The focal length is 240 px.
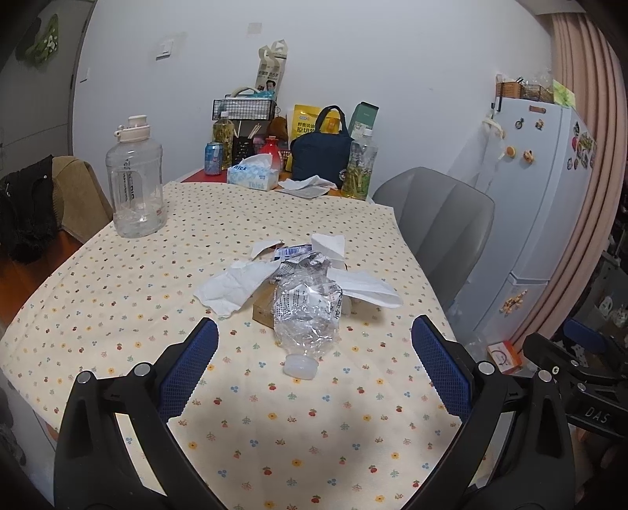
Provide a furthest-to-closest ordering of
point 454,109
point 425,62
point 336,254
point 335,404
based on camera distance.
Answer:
point 454,109
point 425,62
point 336,254
point 335,404

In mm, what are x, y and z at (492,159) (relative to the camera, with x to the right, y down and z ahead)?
(920, -470, 923)

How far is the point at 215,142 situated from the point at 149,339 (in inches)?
29.06

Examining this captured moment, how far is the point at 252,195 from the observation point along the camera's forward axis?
62.3cm

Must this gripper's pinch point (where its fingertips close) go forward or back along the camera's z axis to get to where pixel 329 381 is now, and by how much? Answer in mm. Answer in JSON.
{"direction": "forward", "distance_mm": 89}

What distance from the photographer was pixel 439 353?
0.08 meters

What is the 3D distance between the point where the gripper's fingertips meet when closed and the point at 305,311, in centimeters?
11.3

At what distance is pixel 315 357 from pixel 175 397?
0.18 meters

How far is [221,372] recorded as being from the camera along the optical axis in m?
0.20

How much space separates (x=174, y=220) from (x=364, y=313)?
16.30 inches

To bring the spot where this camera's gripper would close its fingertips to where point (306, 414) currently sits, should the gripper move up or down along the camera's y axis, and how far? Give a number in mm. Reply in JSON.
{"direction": "down", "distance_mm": 115}

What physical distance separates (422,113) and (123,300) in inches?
51.57

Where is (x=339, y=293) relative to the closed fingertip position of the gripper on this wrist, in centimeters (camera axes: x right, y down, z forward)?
(2.7, 0.9, 12.0)

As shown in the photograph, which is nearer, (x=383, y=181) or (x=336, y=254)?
(x=336, y=254)

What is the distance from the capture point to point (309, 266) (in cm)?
28.0

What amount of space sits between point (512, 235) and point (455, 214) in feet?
1.64

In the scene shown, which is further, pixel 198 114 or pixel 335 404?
pixel 198 114

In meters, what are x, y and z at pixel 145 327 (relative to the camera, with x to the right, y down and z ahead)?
(-0.197, 0.089, 0.222)

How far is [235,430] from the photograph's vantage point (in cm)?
15.7

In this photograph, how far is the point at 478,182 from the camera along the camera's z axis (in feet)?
3.50

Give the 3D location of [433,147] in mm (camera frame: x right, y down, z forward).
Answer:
(619, -536, 1053)

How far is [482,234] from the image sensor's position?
56.6cm

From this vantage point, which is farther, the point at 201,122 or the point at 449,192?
the point at 201,122

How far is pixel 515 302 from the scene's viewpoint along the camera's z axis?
88.7 centimetres

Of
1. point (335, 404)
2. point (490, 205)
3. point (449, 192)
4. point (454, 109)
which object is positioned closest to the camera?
point (335, 404)

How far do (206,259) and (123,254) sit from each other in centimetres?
16.2

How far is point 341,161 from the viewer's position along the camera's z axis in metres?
0.76
